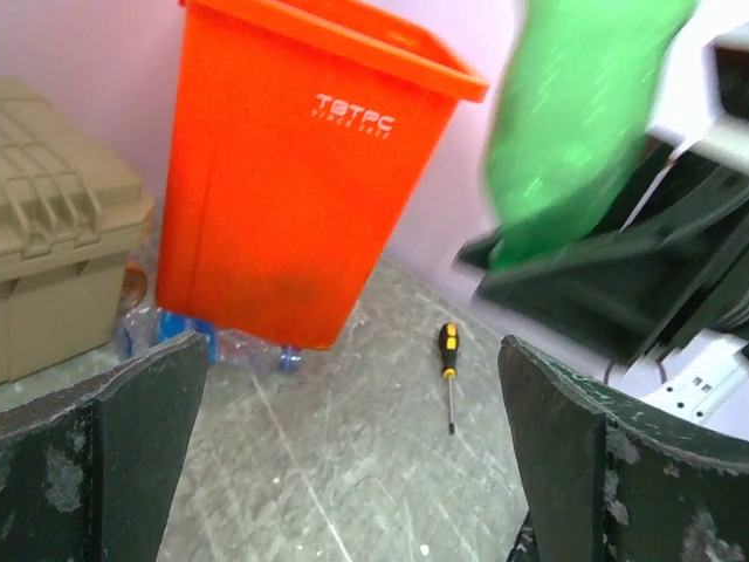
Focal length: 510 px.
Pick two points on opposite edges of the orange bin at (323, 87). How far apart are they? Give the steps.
True size ≈ 24.4 cm
Edges: (171, 157), (415, 183)
Size in the image = √((415 - 171)² + (183 - 157)²) = 245 px
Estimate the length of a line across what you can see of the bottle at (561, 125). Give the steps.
True size ≈ 5.9 cm
Edges: (497, 106), (642, 149)
Size in the image = √((642 - 497)² + (149 - 106)²) = 151 px
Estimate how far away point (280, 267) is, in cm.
56.9
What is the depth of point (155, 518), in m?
0.115
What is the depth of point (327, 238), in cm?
55.1
